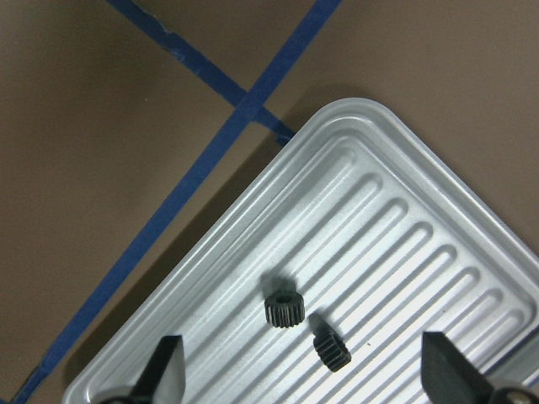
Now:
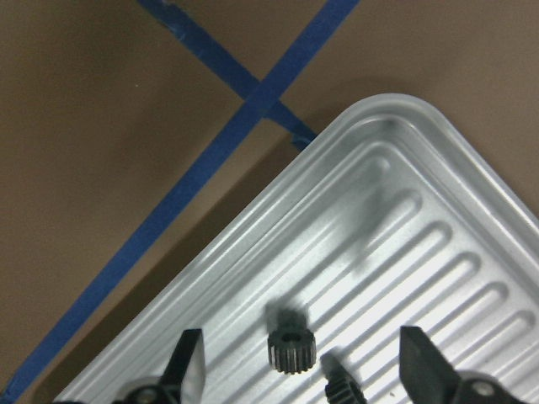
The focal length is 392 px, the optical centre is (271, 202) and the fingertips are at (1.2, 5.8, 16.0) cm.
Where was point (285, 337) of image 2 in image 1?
[279, 300]
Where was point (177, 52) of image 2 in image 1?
[179, 72]
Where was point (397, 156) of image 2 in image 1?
[361, 147]
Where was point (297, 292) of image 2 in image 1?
[287, 263]
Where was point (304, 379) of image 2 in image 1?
[295, 336]
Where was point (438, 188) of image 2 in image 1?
[395, 171]
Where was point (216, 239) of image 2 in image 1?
[217, 223]
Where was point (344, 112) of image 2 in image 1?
[316, 114]
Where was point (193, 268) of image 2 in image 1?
[199, 248]
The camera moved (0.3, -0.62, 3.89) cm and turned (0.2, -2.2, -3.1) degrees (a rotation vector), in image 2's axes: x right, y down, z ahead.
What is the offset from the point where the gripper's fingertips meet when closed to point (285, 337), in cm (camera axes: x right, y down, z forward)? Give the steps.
Match in image 1: (279, 300)
Lens distortion: small
With the camera's turn undone = (279, 300) rotated by (-0.2, 2.2, 3.1) degrees = (289, 302)
Disparity in y = 302 - 337 = -35 px
Pixels from centre = 302 - 202 = 100 px
Depth = (focal length * move down - pixels from centre * move ahead) / disparity = (392 * (-0.62) - 100 * 3.89) / (-35) = (-243.04 - 389) / (-35) = -632.04 / (-35) = 18.1 cm
Right of the camera = (x - centre x) * depth / focal length = (285 - 271) * 18.1 / 392 = 0.6 cm
Down from the camera = (y - centre y) * depth / focal length = (337 - 202) * 18.1 / 392 = 6.2 cm
From the fingertips = (right, down, depth) - fingertips = (0.6, 6.2, 18.1) - (1.2, 5.8, 16.0) = (-0.6, 0.4, 2.1) cm
Between the fingers? no
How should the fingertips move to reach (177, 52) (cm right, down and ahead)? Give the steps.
Match in image 1: (179, 72)
Lens distortion: small
With the camera's turn undone = (179, 72) rotated by (-0.2, 2.2, 3.1) degrees = (202, 70)
Disparity in x = 202 - 177 = 25 px
Pixels from centre = 202 - 271 = -69 px
Depth = (focal length * move right - pixels from centre * move ahead) / disparity = (392 * 0.3 - (-69) * 3.89) / 25 = (117.6 - (-268.41)) / 25 = 386.01 / 25 = 15.4 cm
Right of the camera = (x - centre x) * depth / focal length = (177 - 271) * 15.4 / 392 = -3.7 cm
Down from the camera = (y - centre y) * depth / focal length = (52 - 202) * 15.4 / 392 = -5.9 cm
From the fingertips = (right, down, depth) - fingertips = (-3.7, -5.9, 15.4) - (1.2, 5.8, 16.0) = (-4.9, -11.7, -0.6) cm
Between the fingers? no
